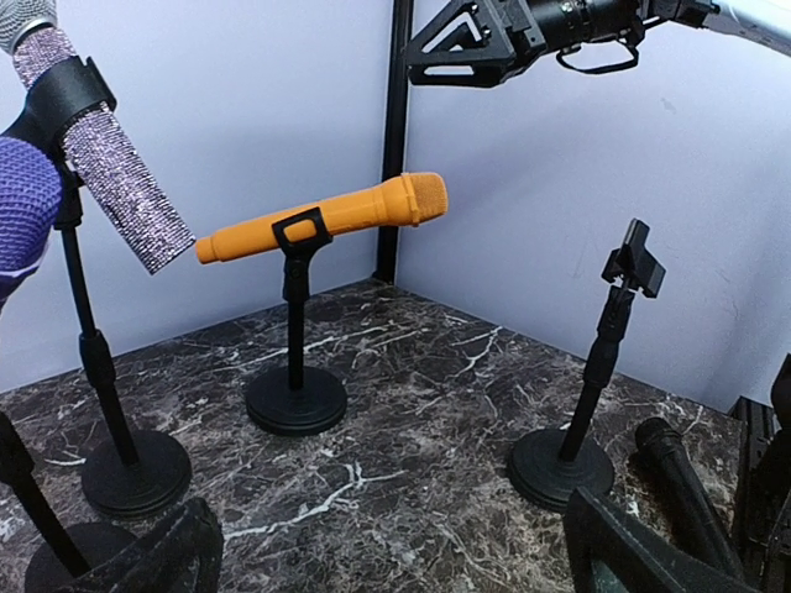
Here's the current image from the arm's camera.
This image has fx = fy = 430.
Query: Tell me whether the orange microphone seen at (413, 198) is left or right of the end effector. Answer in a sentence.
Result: Measured against the claw, the orange microphone seen at (413, 198) lies right.
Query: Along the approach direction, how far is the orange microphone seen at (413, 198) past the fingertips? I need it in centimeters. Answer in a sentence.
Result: For the fingertips to be even with the orange microphone seen at (413, 198), the arm must advance 29.1 cm.
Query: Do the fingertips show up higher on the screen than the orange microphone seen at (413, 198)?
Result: No.
